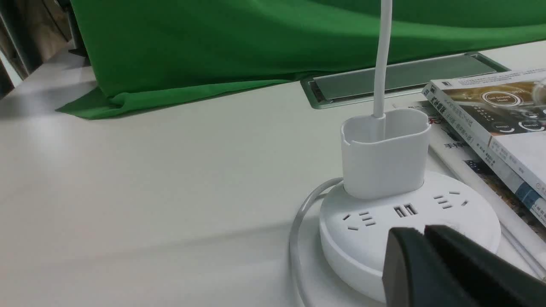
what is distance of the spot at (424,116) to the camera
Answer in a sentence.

Its depth is about 31.6 cm.

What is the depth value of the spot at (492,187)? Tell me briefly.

Close to 36.2 cm.

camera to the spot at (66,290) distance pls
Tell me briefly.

About 34.3 cm from the camera.

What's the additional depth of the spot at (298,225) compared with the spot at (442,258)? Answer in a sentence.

I'd say 26.0 cm.

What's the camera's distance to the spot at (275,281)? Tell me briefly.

Looks like 31.4 cm.

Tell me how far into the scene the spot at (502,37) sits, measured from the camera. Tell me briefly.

Close to 65.0 cm.

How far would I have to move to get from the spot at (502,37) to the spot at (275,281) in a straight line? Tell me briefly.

Just about 59.3 cm.

